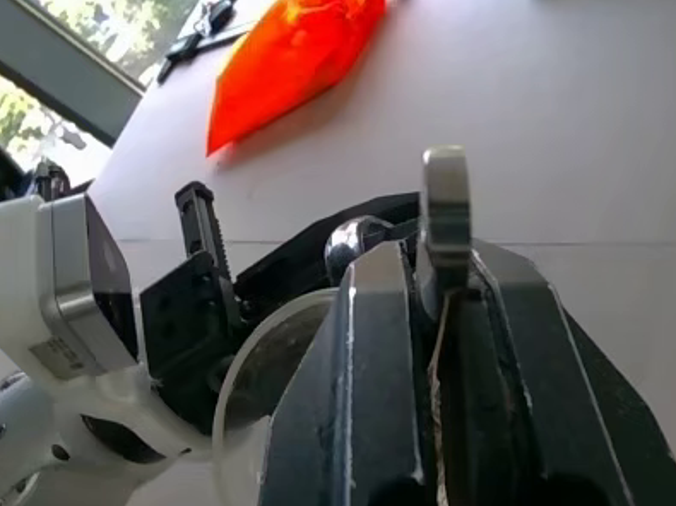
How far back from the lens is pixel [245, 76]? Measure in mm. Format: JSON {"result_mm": 542}
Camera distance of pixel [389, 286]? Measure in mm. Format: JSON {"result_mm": 79}
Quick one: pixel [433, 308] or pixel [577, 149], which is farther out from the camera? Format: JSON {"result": "pixel [577, 149]"}
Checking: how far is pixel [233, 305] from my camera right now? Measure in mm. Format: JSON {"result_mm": 226}
